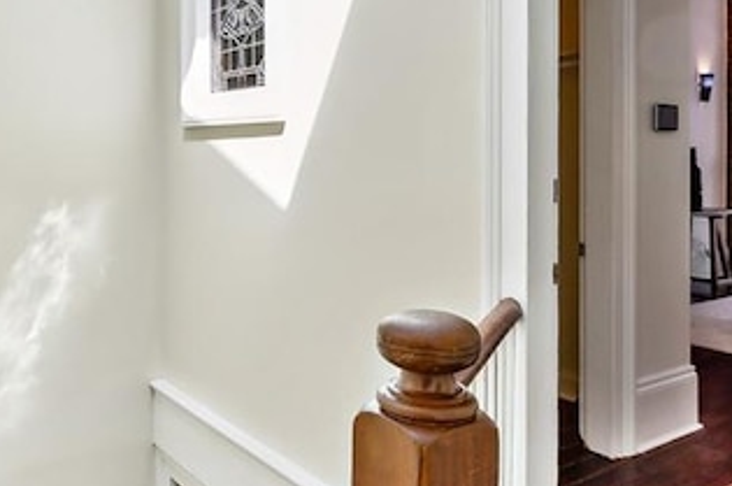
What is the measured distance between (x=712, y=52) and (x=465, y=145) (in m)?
5.76

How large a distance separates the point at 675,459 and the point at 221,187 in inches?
79.4

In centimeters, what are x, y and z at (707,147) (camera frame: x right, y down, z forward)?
(304, -90, 697)

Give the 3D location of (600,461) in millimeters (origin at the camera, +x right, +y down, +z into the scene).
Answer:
(829, 771, 2917)

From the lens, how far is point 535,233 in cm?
191

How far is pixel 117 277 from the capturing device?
3.63m

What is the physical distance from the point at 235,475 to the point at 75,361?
3.31 feet

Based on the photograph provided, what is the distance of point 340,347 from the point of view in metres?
2.61

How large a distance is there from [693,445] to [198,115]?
2417 millimetres

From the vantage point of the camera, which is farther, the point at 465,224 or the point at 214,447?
the point at 214,447

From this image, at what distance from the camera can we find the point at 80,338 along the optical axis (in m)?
3.55

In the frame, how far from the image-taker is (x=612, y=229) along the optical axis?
289cm

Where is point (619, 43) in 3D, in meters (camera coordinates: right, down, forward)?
(0.93, -0.76, 2.78)

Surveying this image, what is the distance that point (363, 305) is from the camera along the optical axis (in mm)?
2494

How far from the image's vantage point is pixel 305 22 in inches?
101

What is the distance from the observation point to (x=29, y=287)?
3.33m

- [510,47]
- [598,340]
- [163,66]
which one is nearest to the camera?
[510,47]

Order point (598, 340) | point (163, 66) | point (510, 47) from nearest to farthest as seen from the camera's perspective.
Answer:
point (510, 47), point (598, 340), point (163, 66)

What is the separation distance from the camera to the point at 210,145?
127 inches

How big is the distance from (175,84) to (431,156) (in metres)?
1.82

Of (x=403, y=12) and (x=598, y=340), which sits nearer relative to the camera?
(x=403, y=12)

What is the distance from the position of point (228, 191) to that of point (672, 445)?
6.52 ft
